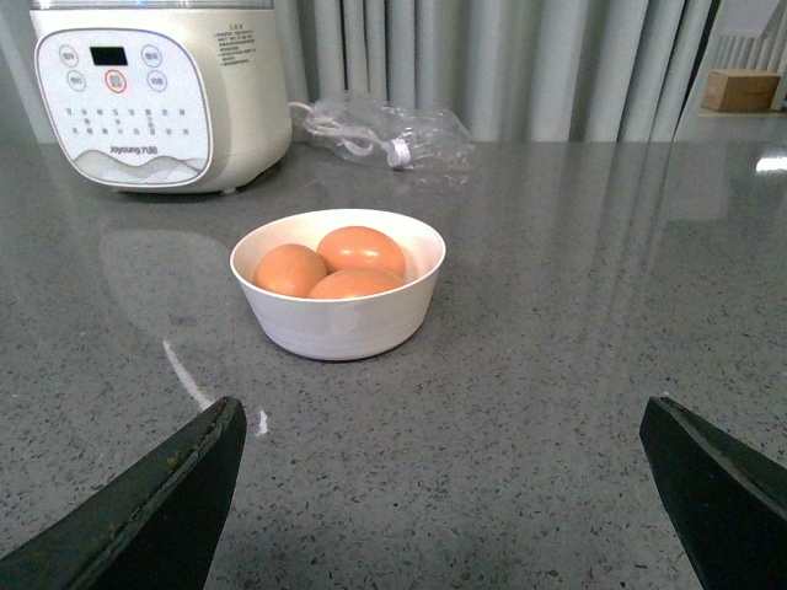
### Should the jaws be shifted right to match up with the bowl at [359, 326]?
No

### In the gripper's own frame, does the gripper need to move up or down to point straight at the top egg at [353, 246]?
Down

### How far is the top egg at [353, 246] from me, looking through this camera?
Around 29.3 centimetres

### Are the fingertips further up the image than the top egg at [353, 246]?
No

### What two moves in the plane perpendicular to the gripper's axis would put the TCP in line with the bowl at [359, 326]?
2.5 centimetres to the left, 5.9 centimetres down

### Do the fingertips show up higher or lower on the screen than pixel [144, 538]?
Higher

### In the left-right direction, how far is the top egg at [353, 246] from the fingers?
3.3 centimetres to the left

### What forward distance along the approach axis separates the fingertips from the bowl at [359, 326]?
Around 12.2 centimetres

